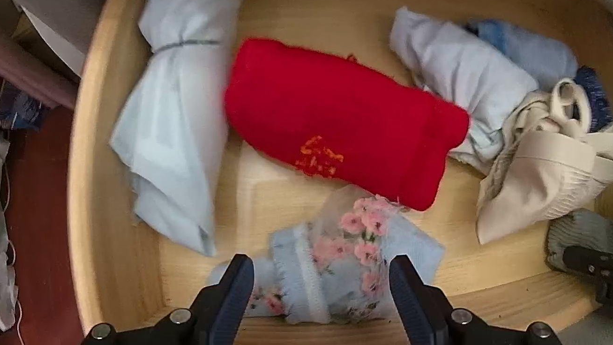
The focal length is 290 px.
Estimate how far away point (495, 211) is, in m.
0.128
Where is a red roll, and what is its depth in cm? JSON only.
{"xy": [325, 115], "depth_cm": 12.9}
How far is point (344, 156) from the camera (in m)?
0.140
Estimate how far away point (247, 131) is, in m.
0.140
